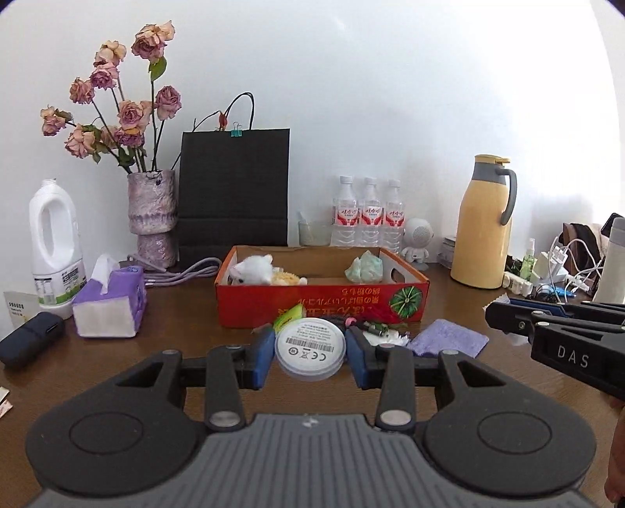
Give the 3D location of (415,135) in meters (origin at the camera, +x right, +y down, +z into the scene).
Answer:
(0.282, -0.340, 0.705)

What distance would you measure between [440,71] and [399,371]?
0.888 m

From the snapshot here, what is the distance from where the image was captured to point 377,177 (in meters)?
0.728

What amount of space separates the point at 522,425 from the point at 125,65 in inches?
38.43

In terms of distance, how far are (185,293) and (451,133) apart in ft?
2.602

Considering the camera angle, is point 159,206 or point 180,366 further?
point 159,206

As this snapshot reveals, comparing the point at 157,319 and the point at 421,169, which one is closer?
the point at 157,319

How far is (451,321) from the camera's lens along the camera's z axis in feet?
1.476

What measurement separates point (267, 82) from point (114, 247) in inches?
24.45

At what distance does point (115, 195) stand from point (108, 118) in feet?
0.750

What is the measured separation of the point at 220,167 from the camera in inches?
23.26

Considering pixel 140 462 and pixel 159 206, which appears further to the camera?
pixel 159 206

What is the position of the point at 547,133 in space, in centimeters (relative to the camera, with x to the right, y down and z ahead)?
(86.3, -46.6, 72.5)

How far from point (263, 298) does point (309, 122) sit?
1.601ft

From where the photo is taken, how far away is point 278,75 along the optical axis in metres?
0.631

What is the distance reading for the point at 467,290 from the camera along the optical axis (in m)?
0.591

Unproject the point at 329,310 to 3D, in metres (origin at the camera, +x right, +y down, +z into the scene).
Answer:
(0.026, 0.071, 0.417)

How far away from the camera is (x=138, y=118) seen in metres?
0.454

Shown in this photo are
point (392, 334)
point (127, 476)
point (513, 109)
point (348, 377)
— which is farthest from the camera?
point (513, 109)

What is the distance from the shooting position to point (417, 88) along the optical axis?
667 mm

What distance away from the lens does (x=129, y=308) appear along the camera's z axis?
1.124 ft

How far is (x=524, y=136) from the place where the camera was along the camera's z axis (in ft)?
2.375

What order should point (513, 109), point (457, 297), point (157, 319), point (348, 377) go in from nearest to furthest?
1. point (348, 377)
2. point (157, 319)
3. point (457, 297)
4. point (513, 109)
